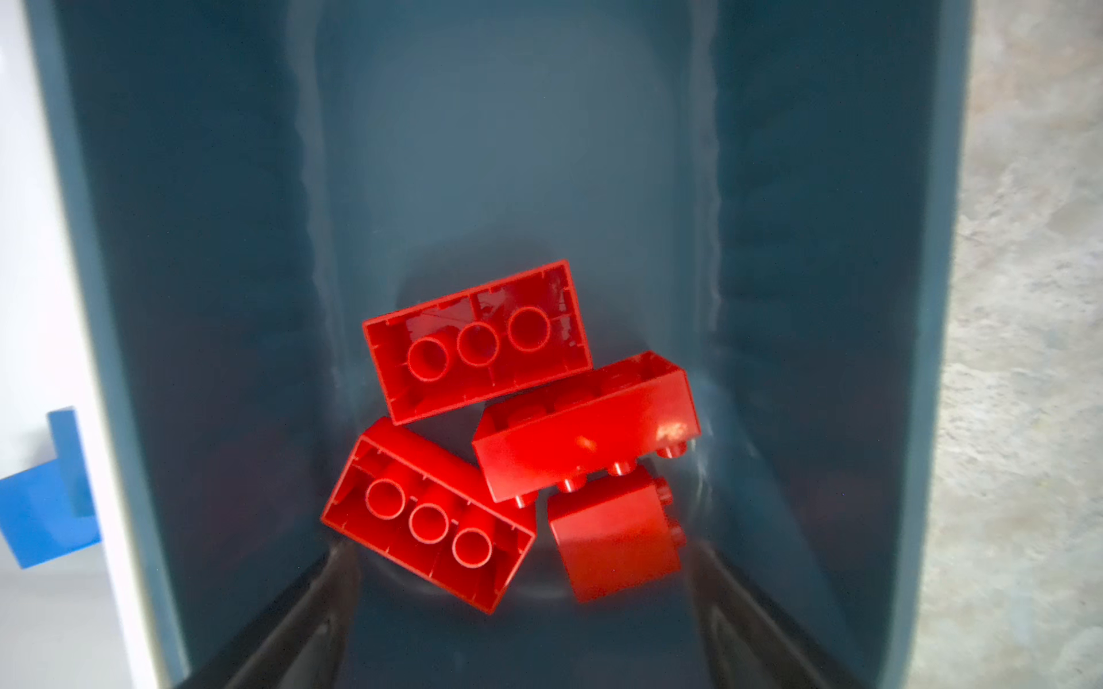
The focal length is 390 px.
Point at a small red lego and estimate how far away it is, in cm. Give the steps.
Pixel: (618, 537)
Endpoints: (559, 551), (667, 515)
Span in the image = √((667 - 559)² + (551 - 515)²) = 114 px
Physical span ≈ 3.8 cm
Depth = focal length · physical span / span in the image = 390 · 3.8 / 114 = 13.0 cm
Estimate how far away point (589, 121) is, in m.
0.127
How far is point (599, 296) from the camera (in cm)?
13.5
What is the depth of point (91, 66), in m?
0.074
